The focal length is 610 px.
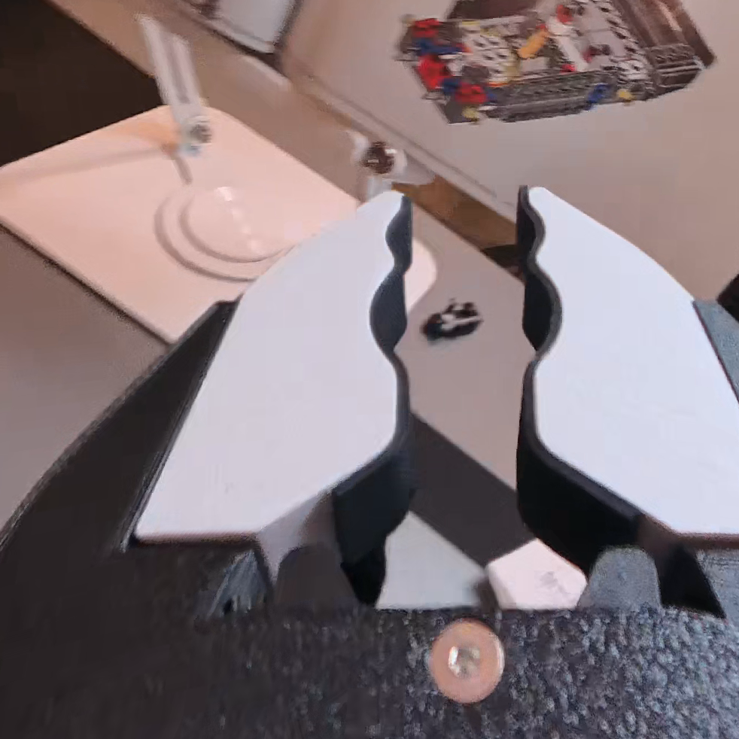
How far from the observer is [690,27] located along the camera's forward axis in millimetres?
146

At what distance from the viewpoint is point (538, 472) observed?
7.4 cm

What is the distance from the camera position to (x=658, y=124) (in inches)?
6.31

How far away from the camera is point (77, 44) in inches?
17.27

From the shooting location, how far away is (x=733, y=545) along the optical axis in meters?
0.062

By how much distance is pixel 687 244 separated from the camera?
0.173 m

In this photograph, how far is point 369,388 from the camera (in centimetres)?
8.3

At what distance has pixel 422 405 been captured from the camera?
1.154 ft

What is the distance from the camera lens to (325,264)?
0.339ft

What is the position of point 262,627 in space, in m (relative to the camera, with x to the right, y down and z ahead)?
(-0.008, 0.020, 0.060)

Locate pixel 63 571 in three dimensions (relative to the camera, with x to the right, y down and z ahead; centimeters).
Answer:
(-2.9, 1.8, 7.1)
